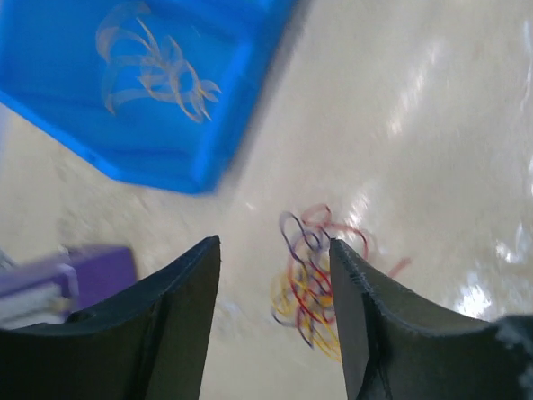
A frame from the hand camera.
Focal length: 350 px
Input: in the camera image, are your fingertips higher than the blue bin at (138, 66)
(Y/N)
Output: N
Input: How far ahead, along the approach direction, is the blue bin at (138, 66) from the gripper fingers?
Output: Approximately 0.286 m
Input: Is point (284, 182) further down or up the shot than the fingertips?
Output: Up
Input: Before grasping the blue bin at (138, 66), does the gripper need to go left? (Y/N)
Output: Y
